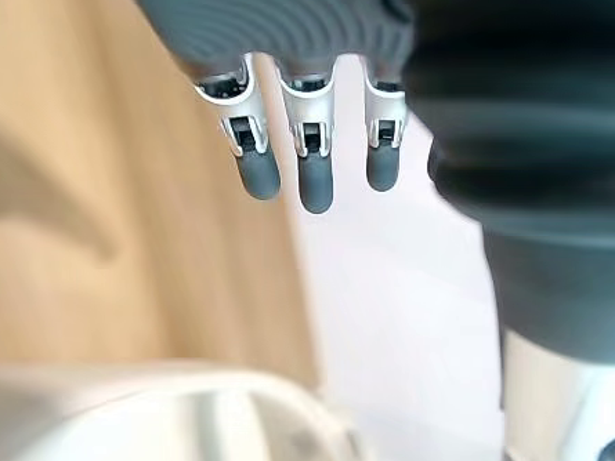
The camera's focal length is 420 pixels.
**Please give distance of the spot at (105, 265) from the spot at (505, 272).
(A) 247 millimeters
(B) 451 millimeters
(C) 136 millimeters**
C

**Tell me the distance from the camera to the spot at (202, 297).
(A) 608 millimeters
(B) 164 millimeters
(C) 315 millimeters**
B

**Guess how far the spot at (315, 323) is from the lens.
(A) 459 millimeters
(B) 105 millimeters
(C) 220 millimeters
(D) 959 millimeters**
C

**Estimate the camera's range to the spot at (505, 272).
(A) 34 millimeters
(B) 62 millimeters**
B

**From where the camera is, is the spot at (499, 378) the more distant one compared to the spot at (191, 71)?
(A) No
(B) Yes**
B

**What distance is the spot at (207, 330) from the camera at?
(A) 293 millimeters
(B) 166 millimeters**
B

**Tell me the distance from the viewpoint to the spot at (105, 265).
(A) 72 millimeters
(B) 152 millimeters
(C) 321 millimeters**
B

